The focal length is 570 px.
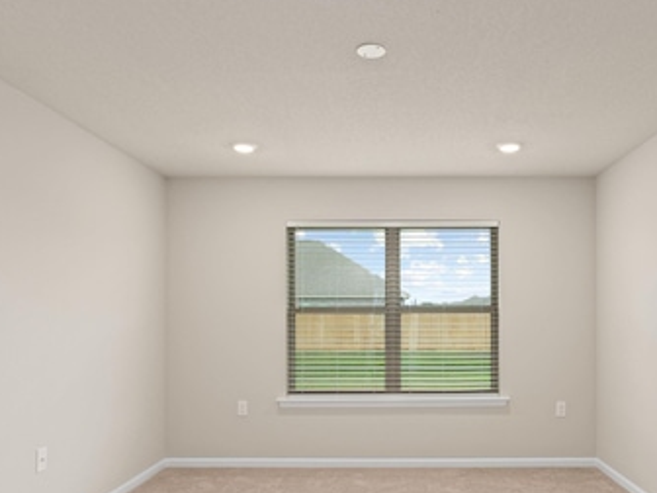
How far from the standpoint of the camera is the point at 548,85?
9.08ft

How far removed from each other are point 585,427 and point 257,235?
3062 millimetres

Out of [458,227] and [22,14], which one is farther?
[458,227]

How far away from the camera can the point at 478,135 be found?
3.55 metres

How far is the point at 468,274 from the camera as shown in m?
4.61

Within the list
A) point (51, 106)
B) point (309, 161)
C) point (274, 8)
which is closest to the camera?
point (274, 8)

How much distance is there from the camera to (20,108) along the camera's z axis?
3119mm

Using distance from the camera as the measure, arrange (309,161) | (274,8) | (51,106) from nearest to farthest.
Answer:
(274,8) → (51,106) → (309,161)

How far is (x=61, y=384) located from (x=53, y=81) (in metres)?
1.59

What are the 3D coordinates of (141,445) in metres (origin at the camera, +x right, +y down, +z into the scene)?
(-1.35, 1.47, 4.25)

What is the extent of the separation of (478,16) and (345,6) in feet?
1.62

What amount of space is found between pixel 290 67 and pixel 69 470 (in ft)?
8.29

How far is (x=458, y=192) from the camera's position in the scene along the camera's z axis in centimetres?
461

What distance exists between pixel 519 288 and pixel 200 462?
115 inches

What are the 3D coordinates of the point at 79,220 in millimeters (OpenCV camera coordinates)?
(-1439, -133, 3591)

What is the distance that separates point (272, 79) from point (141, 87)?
66 cm

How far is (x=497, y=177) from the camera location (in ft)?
14.9

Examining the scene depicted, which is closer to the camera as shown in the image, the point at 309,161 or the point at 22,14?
the point at 22,14

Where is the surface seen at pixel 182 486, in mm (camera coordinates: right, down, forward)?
(-1027, 1719, 4067)

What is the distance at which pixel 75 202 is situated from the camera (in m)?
3.55

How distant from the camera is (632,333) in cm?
367

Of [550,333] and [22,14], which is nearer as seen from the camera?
[22,14]

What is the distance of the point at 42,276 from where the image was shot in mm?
3215
